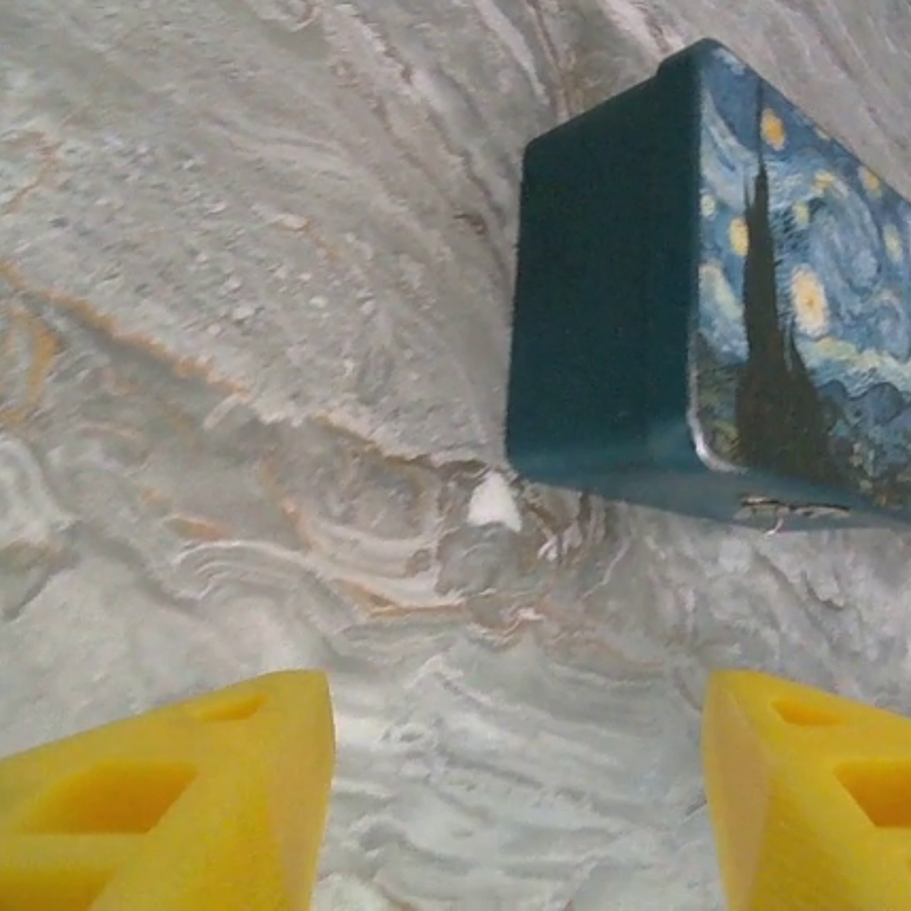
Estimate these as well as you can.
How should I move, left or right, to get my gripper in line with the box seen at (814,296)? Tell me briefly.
Should be right.

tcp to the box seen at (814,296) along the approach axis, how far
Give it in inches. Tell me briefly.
Looks like 7.2 inches.

